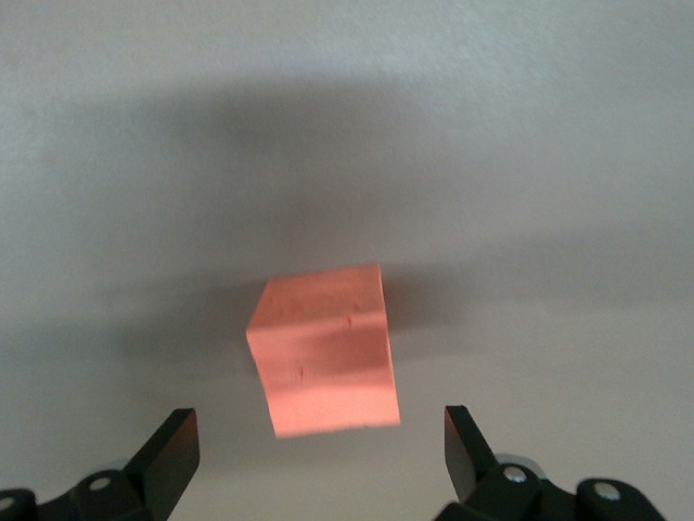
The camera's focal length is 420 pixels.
1. Check if the spot at pixel 196,189 is closer to camera than the orange block. Return a boolean.
false
2. Camera distance of the spot at pixel 416,51 in inches? A rough figure will do. Just the number.
8
3. Could you estimate how far the spot at pixel 74,18 is from the camera in inches? A rough figure will do. Just the number.
8
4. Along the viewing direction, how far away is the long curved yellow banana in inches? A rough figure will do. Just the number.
not in view
